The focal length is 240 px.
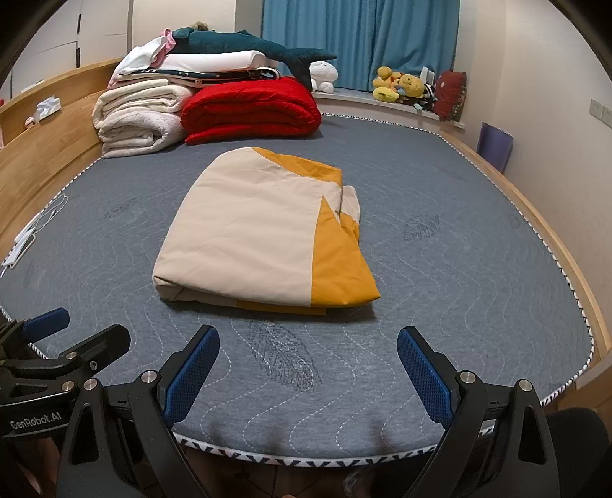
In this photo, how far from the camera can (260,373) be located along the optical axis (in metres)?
0.228

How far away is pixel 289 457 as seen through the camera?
165 millimetres

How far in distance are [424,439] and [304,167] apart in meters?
0.459

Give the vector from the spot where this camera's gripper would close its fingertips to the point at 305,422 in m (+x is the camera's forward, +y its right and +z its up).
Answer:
(0.063, -0.001, -0.121)

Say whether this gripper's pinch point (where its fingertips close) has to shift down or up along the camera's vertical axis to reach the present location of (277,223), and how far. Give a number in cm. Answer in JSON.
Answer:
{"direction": "up", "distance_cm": 8.5}

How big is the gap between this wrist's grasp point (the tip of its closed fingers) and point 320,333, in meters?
0.144

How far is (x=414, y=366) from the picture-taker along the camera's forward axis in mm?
93

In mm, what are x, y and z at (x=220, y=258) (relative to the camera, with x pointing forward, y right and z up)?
(272, -102, 3)

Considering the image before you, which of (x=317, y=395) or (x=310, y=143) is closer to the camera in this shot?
(x=317, y=395)

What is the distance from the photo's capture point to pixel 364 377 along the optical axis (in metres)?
0.225

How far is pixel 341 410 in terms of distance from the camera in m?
0.200

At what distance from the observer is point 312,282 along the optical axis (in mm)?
255

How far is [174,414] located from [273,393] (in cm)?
17.3

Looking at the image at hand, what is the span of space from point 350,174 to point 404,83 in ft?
3.442

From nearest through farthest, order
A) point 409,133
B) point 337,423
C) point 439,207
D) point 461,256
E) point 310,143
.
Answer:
point 337,423, point 461,256, point 439,207, point 310,143, point 409,133

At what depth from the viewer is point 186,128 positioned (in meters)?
0.756

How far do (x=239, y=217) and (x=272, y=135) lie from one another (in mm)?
660

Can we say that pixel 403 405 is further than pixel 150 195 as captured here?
No

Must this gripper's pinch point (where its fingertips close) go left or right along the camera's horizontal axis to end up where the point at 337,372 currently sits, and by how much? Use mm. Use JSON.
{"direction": "right", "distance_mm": 33}

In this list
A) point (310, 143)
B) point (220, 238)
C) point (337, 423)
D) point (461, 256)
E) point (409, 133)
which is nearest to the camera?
point (337, 423)

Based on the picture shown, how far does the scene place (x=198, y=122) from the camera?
74.3 cm

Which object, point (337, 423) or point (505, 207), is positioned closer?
point (337, 423)

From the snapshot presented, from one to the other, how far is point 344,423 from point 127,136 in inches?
48.20

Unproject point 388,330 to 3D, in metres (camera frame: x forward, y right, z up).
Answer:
(0.269, 0.102, -0.086)

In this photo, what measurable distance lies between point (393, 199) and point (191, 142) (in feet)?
2.650

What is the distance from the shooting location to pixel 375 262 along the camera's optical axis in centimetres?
35.6

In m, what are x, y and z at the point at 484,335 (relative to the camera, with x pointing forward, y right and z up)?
(0.264, 0.265, -0.111)
